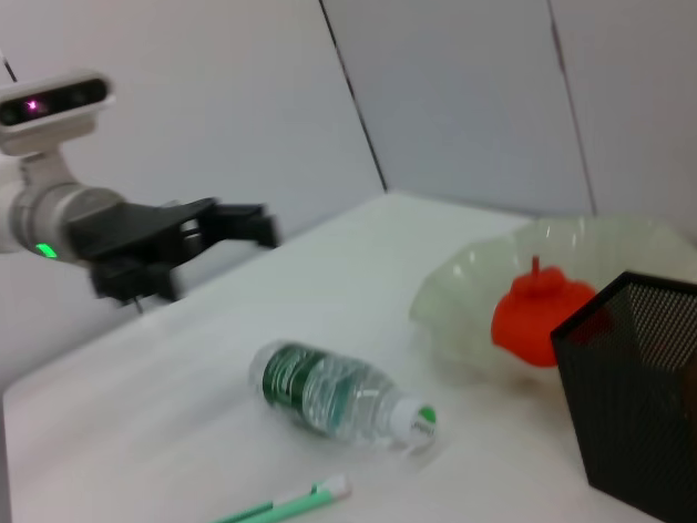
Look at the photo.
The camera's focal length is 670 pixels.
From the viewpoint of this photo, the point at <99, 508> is 54.9 centimetres away.
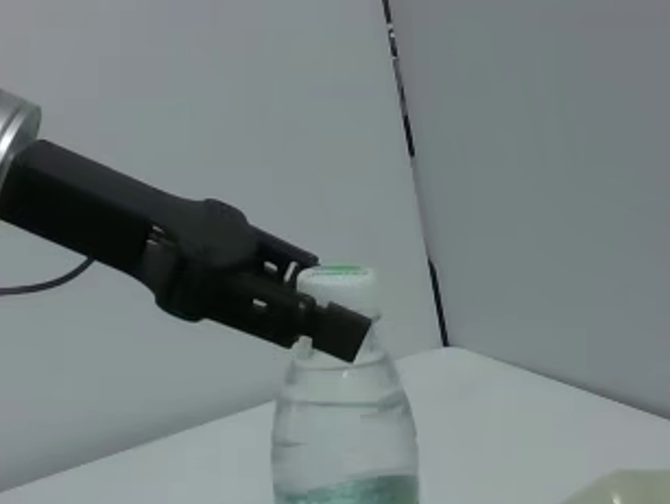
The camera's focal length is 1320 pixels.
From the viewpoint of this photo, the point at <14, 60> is 88.0 centimetres away.
